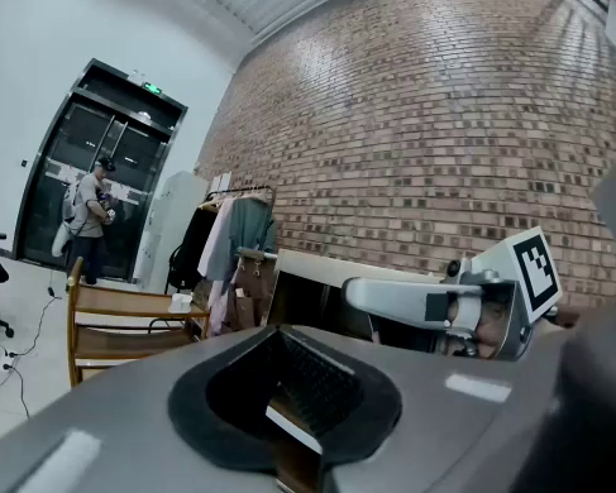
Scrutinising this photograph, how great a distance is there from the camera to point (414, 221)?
37.73 inches

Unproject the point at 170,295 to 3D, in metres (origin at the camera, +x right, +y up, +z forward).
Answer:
(-0.822, -0.310, 0.960)

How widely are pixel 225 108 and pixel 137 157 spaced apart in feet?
5.950

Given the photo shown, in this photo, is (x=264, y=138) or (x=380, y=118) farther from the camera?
(x=264, y=138)

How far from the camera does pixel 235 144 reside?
2.154 m

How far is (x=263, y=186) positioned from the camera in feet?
4.295

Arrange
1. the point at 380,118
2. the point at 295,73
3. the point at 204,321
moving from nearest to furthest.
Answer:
1. the point at 204,321
2. the point at 380,118
3. the point at 295,73

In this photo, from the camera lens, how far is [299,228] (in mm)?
1348

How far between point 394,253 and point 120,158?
3.802 meters

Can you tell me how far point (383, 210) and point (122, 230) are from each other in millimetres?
3584

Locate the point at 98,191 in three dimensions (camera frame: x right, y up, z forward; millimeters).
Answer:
(-2170, 571, 1234)

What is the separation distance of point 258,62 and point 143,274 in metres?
4.152

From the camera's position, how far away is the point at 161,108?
88.63 inches

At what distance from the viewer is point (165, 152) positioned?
8.078 feet

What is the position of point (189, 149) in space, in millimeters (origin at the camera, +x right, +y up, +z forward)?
(-2102, 1774, 2795)

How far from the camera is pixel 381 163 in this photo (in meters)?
1.107

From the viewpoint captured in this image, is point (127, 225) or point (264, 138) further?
point (127, 225)

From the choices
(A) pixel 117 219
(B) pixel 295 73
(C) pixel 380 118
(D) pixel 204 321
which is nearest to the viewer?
(D) pixel 204 321

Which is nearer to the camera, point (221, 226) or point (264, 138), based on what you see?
point (221, 226)

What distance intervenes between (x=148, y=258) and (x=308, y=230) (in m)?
2.325

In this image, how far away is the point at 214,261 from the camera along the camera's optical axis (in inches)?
39.52

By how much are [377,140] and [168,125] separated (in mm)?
3476

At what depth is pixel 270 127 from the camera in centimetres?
182.3
